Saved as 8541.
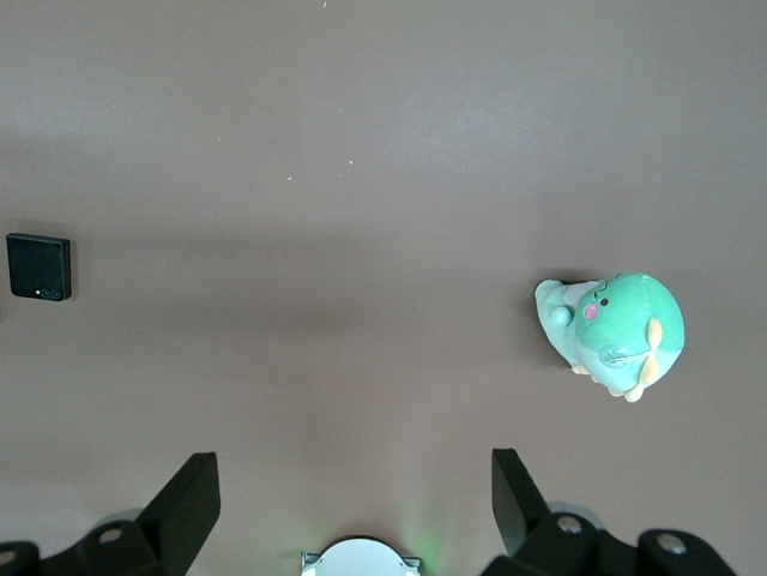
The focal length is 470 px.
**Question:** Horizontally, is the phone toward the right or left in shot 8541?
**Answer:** left

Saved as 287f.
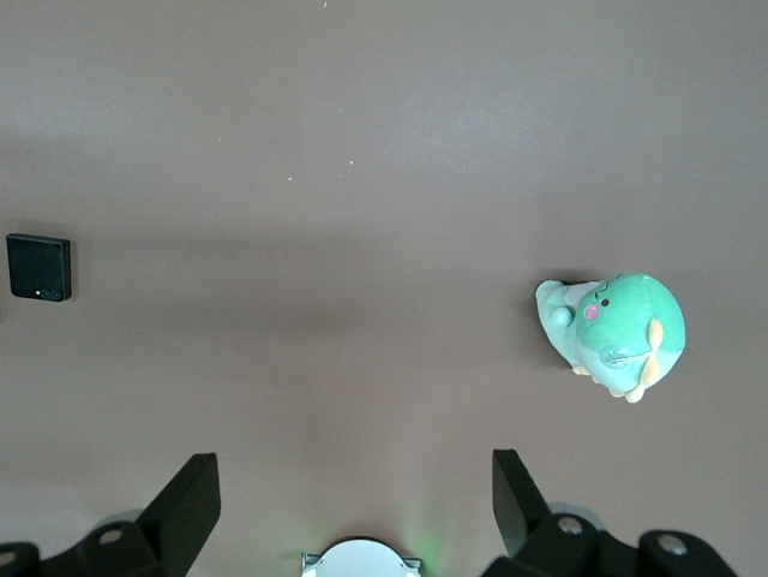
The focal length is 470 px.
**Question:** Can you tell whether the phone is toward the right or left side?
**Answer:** left

